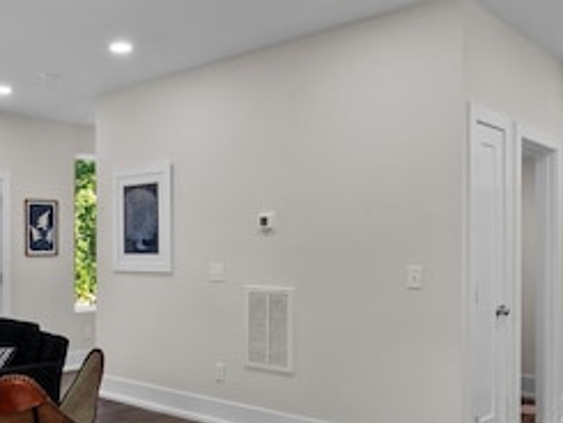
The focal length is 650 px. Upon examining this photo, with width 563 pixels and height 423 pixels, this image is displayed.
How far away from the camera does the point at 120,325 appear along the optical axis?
551 cm

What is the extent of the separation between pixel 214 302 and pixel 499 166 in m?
2.12

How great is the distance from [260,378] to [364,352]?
2.79ft

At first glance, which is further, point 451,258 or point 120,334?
point 120,334

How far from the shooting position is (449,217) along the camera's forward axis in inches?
152

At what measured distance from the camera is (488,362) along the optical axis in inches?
162

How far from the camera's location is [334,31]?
4.41 m

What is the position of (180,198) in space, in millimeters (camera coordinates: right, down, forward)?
(-828, -94, 5178)

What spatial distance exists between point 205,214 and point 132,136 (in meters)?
1.11

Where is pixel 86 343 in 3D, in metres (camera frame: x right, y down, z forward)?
(-2.21, 1.49, 7.00)

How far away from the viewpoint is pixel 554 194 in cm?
520

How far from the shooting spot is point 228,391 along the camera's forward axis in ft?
15.6

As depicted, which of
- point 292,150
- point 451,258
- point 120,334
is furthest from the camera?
point 120,334

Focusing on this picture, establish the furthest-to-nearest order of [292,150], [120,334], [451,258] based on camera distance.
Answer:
1. [120,334]
2. [292,150]
3. [451,258]

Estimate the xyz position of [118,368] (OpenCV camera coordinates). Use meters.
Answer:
(-1.44, 1.39, 5.50)

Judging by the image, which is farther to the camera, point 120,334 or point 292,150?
point 120,334

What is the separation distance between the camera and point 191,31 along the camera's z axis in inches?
170

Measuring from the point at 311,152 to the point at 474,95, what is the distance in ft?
3.33

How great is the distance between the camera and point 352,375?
4.16m

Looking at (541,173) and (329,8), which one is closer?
(329,8)

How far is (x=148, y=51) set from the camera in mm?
4678

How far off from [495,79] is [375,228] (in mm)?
1129

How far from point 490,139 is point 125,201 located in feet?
9.50
